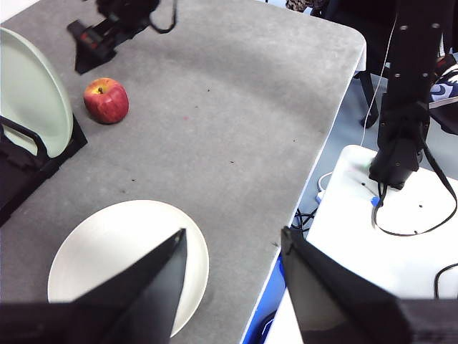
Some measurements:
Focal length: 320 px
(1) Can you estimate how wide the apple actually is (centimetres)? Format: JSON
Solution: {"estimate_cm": 7.0}
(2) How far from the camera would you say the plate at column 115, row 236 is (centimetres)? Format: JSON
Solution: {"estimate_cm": 46.5}
